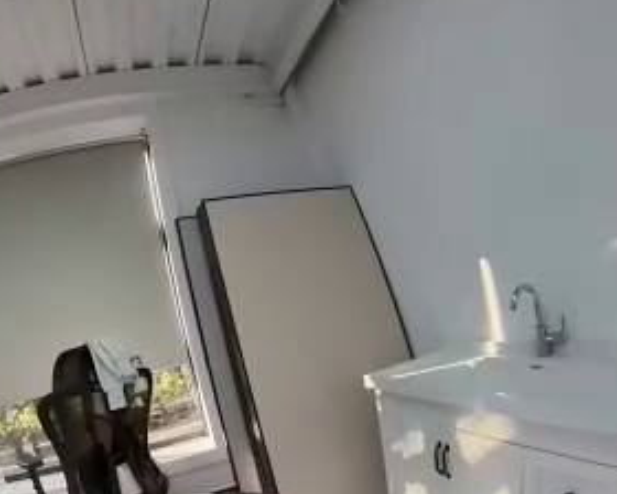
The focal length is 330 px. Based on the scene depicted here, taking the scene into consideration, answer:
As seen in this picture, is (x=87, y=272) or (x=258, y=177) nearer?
(x=87, y=272)

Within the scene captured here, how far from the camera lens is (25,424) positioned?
1486 millimetres

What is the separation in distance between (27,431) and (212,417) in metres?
1.304

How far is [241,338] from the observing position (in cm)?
147.2

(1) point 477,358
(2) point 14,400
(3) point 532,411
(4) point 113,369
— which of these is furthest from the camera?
(2) point 14,400

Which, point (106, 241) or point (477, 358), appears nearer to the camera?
point (477, 358)

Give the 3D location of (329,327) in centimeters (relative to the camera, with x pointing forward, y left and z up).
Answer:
(165.1, -11.1, -40.0)

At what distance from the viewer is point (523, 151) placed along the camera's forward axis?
1.171 meters

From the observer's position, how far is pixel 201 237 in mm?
1895

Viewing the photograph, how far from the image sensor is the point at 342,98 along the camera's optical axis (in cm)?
208.8

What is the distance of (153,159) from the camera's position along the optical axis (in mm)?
2142

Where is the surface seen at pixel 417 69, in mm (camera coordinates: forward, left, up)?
(1557, -520, 847)

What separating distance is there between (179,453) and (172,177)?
1819mm

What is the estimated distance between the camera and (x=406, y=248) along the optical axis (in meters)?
1.764

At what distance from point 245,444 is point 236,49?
2616 millimetres

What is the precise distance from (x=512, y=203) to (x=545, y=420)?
0.841 meters

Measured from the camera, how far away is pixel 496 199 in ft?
4.243

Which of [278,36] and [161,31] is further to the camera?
[278,36]

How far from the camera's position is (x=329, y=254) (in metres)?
1.844

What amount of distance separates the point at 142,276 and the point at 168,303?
0.829 ft

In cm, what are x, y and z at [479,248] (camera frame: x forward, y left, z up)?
(138.3, -72.1, 1.7)

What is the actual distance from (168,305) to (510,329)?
1931 millimetres

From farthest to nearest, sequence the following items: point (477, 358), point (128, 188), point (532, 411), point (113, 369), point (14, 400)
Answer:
point (128, 188)
point (14, 400)
point (477, 358)
point (113, 369)
point (532, 411)
